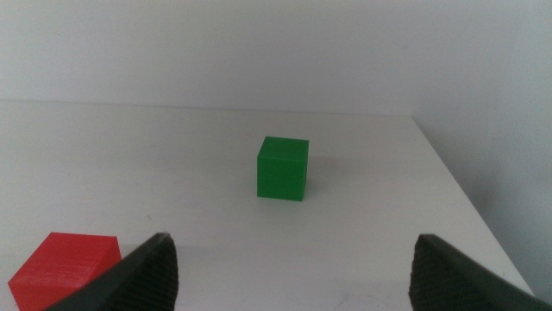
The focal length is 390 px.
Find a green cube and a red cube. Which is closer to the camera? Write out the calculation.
Green cube: pixel (284, 168), depth ≈ 41.2 cm
Red cube: pixel (65, 269), depth ≈ 26.7 cm
Compare the depths: 26.7 < 41.2
Answer: red cube
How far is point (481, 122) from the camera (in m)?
0.648
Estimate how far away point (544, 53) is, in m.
0.525
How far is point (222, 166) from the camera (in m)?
0.484
